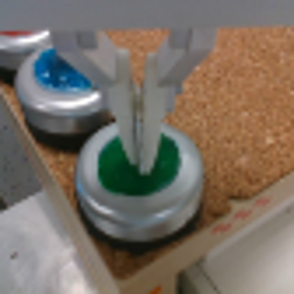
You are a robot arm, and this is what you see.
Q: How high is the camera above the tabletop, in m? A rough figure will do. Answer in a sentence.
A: The lens's height over the tabletop is 0.18 meters.
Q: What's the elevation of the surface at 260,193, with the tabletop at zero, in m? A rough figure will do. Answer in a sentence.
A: Relative to the tabletop, the height of the surface at 260,193 is 0.00 meters.
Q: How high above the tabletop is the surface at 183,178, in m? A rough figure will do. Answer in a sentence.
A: Relative to the tabletop, the height of the surface at 183,178 is 0.03 meters.
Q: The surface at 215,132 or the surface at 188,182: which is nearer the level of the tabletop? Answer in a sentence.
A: The one that's lower is the surface at 215,132.
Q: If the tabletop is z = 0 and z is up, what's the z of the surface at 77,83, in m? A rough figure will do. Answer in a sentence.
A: Relative to the tabletop, the height of the surface at 77,83 is 0.04 meters.
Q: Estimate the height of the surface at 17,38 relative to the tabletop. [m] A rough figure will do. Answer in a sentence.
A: Measured up from the tabletop, the surface at 17,38 is at 0.04 meters.
